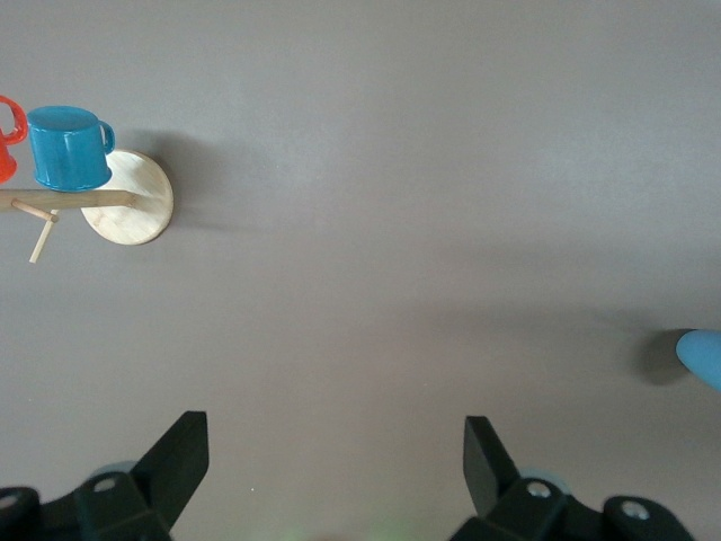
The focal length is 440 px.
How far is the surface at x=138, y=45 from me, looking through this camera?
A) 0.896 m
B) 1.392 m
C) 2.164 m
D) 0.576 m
D

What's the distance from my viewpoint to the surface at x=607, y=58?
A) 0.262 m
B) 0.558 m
B

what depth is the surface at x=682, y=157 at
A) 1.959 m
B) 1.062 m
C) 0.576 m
C

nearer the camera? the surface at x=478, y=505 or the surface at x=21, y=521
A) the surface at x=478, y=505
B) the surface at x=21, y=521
B

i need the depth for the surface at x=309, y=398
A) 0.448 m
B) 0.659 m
B

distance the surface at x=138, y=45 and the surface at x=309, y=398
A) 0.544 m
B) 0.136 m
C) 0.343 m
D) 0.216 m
A

